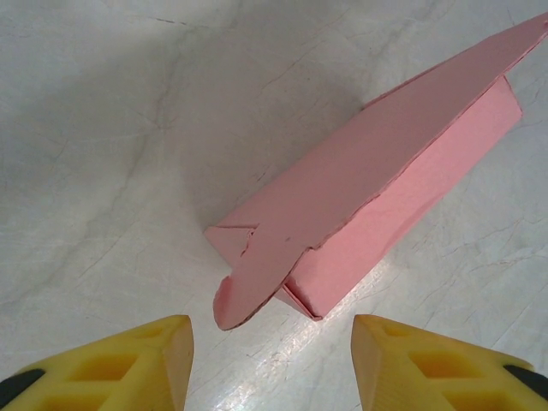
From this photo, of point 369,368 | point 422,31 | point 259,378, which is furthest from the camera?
point 422,31

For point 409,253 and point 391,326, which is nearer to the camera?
point 391,326

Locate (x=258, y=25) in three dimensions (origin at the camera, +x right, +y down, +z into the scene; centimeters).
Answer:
(-0.8, -12.6, 23.1)

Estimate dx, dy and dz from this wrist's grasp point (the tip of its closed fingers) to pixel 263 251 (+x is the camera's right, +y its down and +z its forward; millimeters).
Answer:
(-3, -22, 10)

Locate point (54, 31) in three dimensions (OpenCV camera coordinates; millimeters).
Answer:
(-122, -100, 189)

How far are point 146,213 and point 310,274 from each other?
0.393 feet

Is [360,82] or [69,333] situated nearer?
[69,333]

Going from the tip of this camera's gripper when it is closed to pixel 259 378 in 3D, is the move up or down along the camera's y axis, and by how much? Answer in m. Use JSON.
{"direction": "down", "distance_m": 0.078}

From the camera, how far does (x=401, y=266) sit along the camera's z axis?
0.862 feet

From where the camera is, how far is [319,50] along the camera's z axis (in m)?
0.246

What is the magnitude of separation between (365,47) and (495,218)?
0.191 meters

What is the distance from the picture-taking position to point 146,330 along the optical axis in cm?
8.0

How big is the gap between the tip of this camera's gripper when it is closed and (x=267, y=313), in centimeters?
13.7

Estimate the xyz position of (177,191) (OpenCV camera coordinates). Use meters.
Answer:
(-0.057, -0.009, 0.209)

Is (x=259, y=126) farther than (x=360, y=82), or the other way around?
(x=360, y=82)

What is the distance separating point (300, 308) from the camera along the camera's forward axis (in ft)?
0.412

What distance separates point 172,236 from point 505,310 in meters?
0.298

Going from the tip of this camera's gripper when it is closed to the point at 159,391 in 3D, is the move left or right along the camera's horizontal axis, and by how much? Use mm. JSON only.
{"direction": "left", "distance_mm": 23}

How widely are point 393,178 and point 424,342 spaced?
0.041 metres

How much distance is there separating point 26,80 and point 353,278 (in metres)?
0.200

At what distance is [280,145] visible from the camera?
233mm

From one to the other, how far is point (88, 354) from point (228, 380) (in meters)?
0.166

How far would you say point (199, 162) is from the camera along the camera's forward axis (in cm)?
21.4

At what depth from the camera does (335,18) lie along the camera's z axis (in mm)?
252

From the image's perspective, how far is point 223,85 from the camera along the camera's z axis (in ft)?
0.725

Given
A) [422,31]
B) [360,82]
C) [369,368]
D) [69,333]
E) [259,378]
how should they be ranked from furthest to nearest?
[422,31] > [360,82] > [259,378] > [69,333] > [369,368]

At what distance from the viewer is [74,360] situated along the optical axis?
0.066 metres
